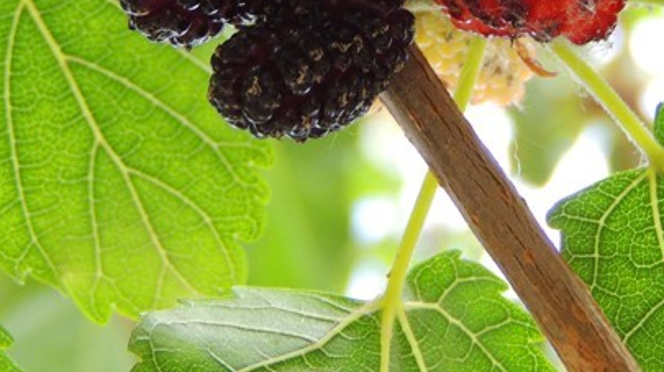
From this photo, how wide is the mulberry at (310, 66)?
Around 13 millimetres, I'd say.
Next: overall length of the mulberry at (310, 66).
22 millimetres.
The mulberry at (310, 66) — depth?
I'd say 203 millimetres.
